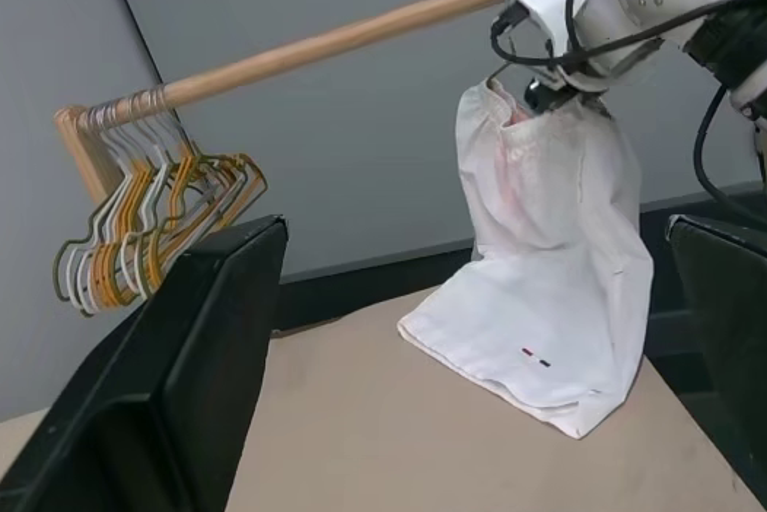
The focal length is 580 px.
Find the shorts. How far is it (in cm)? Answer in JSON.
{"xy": [540, 247], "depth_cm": 60.6}
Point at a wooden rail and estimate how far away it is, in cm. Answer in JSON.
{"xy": [336, 37], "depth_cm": 61.2}
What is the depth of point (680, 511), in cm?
32.0
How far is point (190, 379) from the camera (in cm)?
6.4
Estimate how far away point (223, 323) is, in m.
0.072
